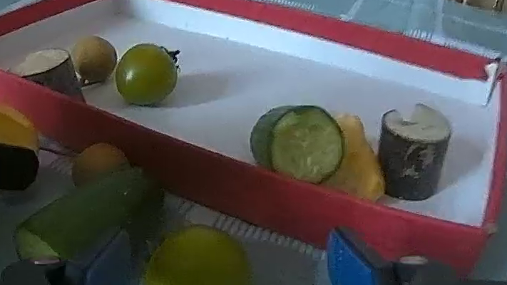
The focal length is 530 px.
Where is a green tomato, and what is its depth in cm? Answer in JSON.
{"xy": [147, 68], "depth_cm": 29.7}
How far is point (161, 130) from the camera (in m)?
0.291
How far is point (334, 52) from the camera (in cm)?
37.8
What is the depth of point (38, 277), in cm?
8.4
